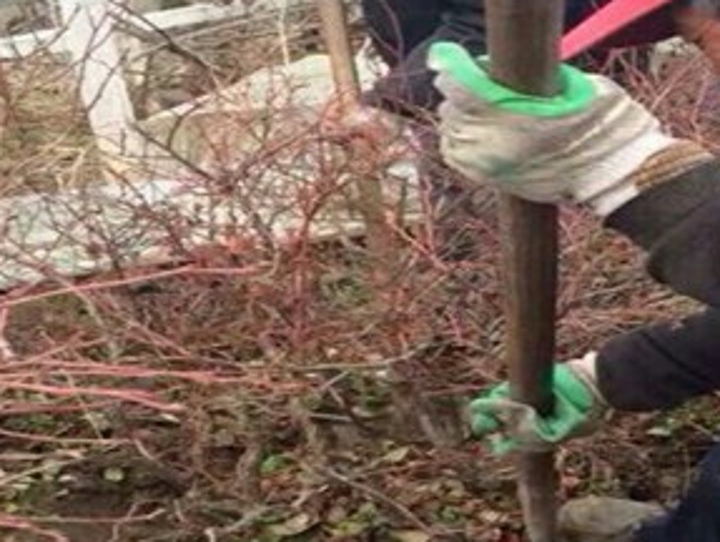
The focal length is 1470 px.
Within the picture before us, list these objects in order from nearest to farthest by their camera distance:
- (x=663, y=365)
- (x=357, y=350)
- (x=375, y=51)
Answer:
(x=663, y=365) → (x=357, y=350) → (x=375, y=51)

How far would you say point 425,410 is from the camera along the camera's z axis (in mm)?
2964

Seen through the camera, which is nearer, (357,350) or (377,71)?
(357,350)

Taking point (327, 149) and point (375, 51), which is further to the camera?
point (375, 51)

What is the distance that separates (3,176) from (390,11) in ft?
3.09

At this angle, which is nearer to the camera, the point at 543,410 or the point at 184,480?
the point at 543,410

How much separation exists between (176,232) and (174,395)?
376 millimetres

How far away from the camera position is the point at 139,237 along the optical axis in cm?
299

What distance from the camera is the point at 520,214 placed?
7.06 feet

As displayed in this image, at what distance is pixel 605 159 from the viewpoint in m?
1.66

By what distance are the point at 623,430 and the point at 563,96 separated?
1659 mm

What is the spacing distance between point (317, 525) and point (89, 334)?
24.2 inches

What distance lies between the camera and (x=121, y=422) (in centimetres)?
314

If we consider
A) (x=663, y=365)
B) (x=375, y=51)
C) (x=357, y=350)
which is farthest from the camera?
(x=375, y=51)

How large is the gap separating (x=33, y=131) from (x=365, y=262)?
138 cm

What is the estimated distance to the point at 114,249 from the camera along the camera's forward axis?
9.41 ft

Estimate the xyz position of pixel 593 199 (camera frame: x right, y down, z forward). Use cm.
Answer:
(27, -8, 168)

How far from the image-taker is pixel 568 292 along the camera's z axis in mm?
2964

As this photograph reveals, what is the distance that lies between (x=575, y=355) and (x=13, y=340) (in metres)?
1.21

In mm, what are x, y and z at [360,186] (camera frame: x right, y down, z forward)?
(1, -157, 2804)

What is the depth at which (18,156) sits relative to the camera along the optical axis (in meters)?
3.65

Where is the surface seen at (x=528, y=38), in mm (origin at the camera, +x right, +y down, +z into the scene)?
(202, -277, 1779)

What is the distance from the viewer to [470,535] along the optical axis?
10.0ft
